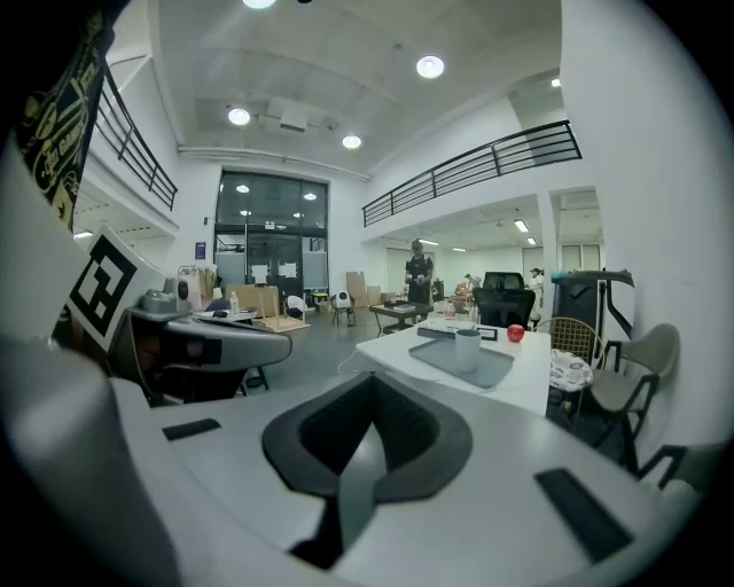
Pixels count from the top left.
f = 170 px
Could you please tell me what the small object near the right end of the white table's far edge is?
It is a round, shiny red object that looks like an apple.
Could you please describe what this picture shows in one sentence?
A fisheye view shows a bright, high-ceilinged indoor workspace with tables, chairs, cardboard, a railed upper level and a person standing in the background, with a grey device with a black-rimmed opening in the foreground.
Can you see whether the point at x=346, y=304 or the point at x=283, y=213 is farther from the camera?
The point at x=283, y=213
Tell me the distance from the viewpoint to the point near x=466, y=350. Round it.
~46 cm
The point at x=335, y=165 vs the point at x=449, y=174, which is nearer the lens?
The point at x=449, y=174
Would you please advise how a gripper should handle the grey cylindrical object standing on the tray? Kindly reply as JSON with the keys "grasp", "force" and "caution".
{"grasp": "close around the sides of the cylinder", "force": "gentle but secure", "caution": "keep it upright in case it holds something, and lift it clear of the tray before moving sideways"}
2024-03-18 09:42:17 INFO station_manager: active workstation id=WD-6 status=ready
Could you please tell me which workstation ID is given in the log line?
The workstation ID in the log line is WD-6.
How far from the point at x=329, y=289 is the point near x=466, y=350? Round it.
~543 cm
